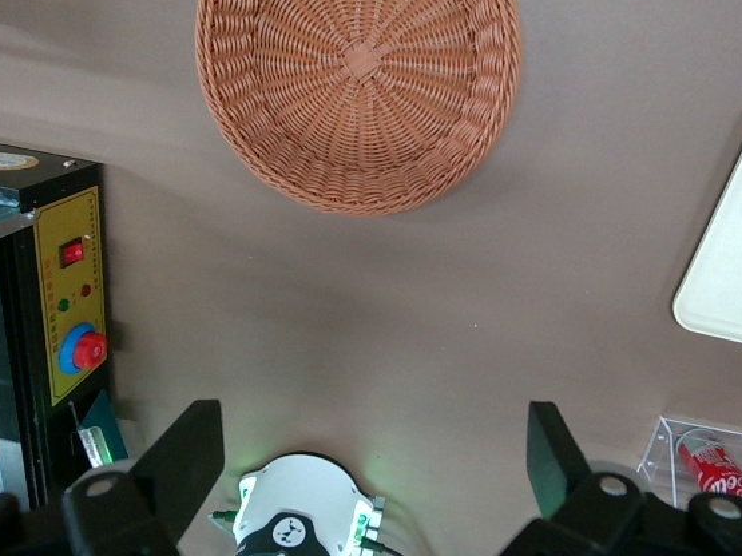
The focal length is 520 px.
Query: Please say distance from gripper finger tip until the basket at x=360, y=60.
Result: Roughly 0.415 metres.
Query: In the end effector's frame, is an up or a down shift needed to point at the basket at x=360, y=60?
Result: Up.
